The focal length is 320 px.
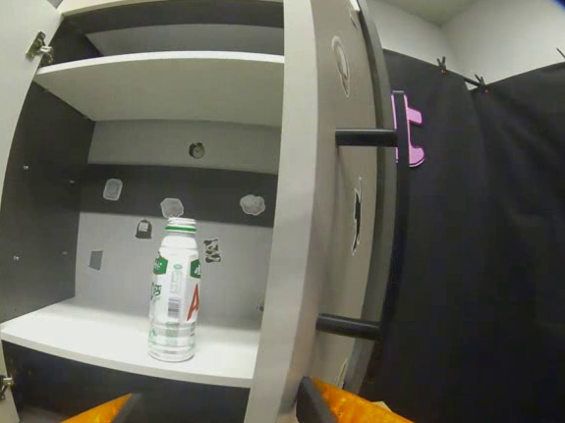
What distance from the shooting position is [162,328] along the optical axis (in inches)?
13.69

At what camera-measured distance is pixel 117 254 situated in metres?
0.612

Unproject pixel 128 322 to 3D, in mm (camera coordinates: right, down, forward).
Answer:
(-268, 220, 471)

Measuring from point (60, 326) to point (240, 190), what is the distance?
46.9 cm

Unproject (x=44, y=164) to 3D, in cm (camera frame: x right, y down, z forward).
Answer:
(-40.1, -11.3, 42.7)

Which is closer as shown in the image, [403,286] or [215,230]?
[215,230]

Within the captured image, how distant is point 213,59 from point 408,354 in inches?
40.08

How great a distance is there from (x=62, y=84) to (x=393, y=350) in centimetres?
113.0

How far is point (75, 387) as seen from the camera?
16.90 inches

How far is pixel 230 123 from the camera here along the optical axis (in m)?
0.682

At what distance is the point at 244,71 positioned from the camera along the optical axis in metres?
0.430

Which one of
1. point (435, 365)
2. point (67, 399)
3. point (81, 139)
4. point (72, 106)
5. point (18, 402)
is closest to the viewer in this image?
point (18, 402)

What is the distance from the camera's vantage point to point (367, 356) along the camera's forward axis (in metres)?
0.332

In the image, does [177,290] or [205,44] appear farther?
[205,44]

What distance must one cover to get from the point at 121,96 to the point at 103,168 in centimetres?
21.7

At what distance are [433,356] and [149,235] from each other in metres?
0.977

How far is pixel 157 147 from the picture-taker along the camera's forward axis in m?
0.651

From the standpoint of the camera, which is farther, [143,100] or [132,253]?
[132,253]

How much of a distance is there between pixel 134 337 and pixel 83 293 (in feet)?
0.937

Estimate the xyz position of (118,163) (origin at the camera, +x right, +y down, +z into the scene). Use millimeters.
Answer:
(-359, -135, 632)

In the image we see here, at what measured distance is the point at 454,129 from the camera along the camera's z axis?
993 millimetres

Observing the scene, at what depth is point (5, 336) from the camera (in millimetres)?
276

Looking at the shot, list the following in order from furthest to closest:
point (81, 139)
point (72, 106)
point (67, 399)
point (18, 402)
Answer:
1. point (81, 139)
2. point (72, 106)
3. point (67, 399)
4. point (18, 402)
